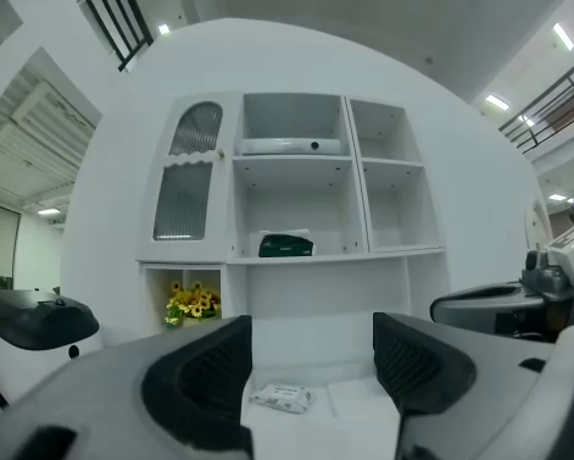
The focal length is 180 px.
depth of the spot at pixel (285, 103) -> 66.2 centimetres or so.
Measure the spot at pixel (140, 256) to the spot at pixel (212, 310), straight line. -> That's roughly 27.1 centimetres.
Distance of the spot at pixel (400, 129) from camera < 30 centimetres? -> No.
